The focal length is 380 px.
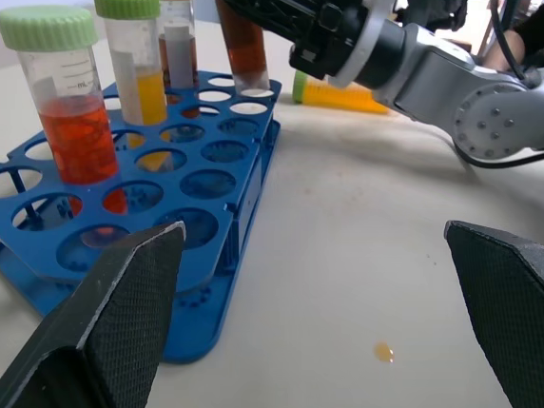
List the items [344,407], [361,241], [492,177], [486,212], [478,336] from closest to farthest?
[478,336], [344,407], [361,241], [486,212], [492,177]

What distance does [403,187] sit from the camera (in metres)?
0.278

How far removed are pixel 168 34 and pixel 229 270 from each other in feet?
0.615

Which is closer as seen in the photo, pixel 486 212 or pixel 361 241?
pixel 361 241

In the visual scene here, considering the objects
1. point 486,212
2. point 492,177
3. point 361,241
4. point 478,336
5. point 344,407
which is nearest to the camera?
point 478,336

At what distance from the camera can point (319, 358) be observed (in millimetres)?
163

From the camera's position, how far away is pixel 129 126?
9.48 inches

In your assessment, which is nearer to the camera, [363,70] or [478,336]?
[478,336]

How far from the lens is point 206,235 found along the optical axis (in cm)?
16.9

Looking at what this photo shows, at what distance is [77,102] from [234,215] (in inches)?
3.41

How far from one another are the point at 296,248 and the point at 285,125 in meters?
0.172

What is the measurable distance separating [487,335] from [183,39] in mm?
276

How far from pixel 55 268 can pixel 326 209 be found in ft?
0.536

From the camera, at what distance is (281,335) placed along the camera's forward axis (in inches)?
6.77

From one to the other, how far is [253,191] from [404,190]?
4.70 inches

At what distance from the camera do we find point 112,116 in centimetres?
25.1

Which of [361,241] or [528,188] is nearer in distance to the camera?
[361,241]

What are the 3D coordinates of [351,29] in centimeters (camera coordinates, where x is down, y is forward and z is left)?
(-11.5, 24.2, -5.2)

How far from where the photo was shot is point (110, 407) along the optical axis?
0.062 meters

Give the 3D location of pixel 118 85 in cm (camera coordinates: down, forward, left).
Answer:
(-7.3, 23.1, 9.4)

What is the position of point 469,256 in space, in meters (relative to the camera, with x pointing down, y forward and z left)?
(0.013, 0.089, -0.048)

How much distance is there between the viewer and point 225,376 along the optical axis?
15.5 centimetres

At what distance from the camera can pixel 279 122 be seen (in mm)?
360
